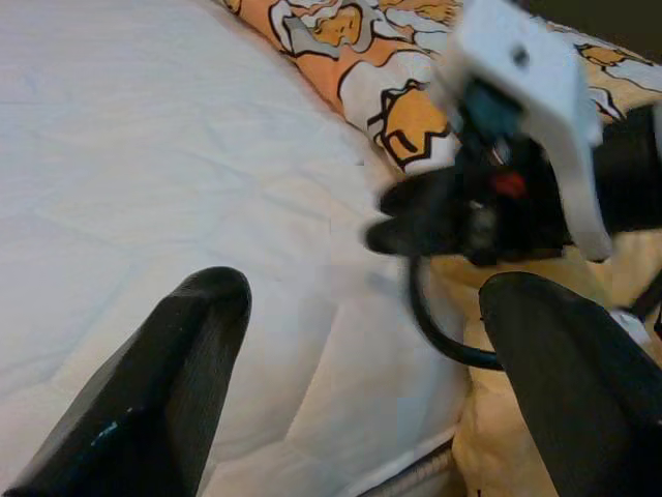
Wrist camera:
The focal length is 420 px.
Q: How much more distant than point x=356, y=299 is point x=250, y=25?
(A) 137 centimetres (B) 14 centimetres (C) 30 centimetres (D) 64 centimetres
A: (C) 30 centimetres
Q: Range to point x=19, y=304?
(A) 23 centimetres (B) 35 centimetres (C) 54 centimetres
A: (A) 23 centimetres
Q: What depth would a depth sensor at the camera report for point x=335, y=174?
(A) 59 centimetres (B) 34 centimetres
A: (B) 34 centimetres
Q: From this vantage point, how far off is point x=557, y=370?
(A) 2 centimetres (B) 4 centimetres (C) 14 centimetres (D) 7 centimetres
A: (D) 7 centimetres
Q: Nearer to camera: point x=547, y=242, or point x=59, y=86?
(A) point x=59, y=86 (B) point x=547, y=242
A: (B) point x=547, y=242
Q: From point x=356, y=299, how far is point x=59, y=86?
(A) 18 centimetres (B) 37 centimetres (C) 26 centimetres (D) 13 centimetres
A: (B) 37 centimetres
